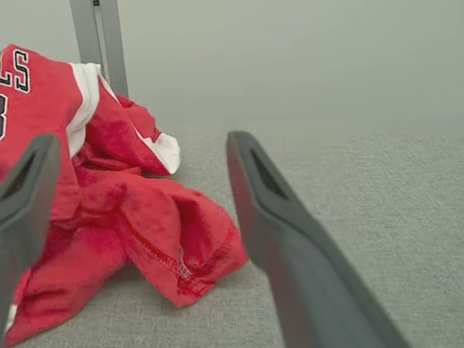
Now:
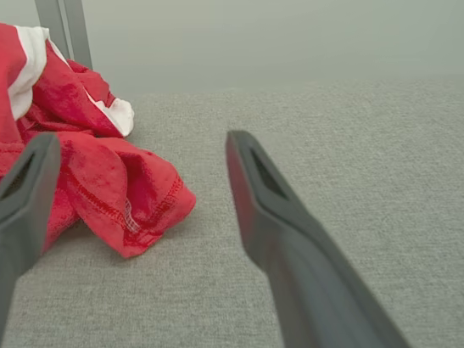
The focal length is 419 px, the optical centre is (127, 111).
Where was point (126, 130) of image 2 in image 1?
[173, 167]
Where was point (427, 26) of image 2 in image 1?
out of view
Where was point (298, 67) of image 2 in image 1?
[338, 99]
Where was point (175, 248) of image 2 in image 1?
[228, 298]
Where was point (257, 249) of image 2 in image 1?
on the gripper
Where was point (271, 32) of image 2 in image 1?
[311, 63]
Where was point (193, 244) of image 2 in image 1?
[248, 295]
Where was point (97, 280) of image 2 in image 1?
[149, 329]
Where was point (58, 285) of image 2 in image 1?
[109, 332]
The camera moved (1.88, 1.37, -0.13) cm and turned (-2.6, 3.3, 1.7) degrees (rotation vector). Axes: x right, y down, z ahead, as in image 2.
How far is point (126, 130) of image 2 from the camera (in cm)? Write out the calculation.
In image 1: (173, 167)
Lens distortion: small
Corrected for the turn = (173, 167) rotated by (2.6, -3.3, -1.7) degrees = (150, 147)
Disparity in x = 150 - 126 = 24 px
Pixels from centre = 150 - 127 = 23 px
Depth = (focal length * move right - pixels from centre * move ahead) / disparity = (419 * 1.88 - 23 * (-0.13)) / 24 = (787.72 - (-2.99)) / 24 = 790.71 / 24 = 32.9 cm
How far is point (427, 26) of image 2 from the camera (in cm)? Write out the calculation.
In image 1: out of view, so can't triangulate
Depth by eye: about 66.4 cm
